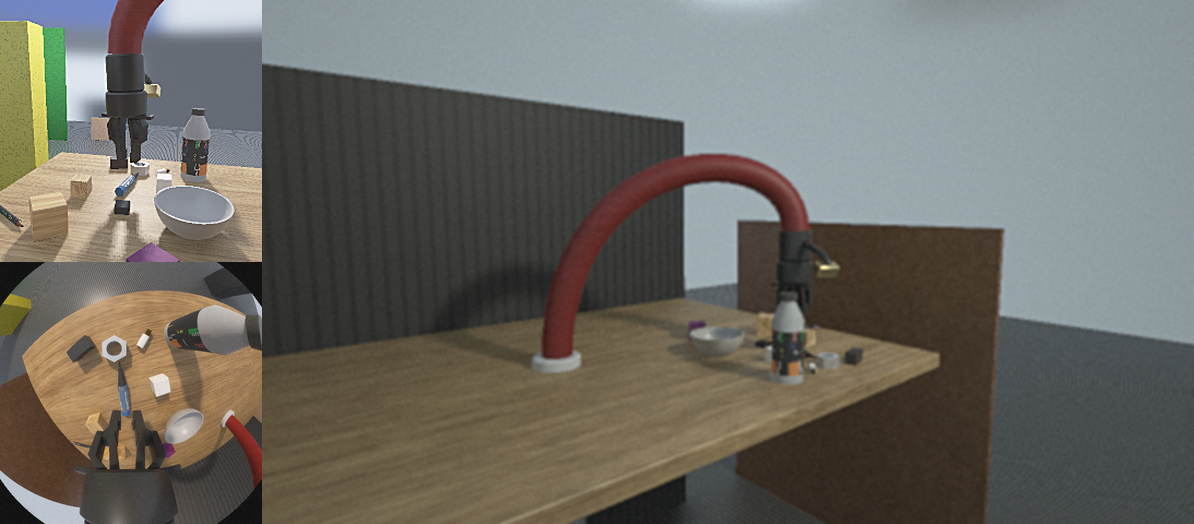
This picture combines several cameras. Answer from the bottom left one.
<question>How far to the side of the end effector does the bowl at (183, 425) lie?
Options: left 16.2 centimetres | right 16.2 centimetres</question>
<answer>right 16.2 centimetres</answer>
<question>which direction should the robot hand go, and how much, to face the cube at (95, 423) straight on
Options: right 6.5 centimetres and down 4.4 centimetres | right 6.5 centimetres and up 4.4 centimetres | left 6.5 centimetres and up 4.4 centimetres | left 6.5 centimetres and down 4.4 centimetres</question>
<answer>left 6.5 centimetres and down 4.4 centimetres</answer>
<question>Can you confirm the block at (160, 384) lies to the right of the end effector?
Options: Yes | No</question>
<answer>Yes</answer>
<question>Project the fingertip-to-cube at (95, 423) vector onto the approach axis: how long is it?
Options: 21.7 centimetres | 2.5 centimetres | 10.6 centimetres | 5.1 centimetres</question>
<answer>2.5 centimetres</answer>
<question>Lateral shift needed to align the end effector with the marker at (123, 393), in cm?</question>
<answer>Left 0.6 centimetres.</answer>
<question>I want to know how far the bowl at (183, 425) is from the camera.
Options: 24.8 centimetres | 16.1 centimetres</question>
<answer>24.8 centimetres</answer>
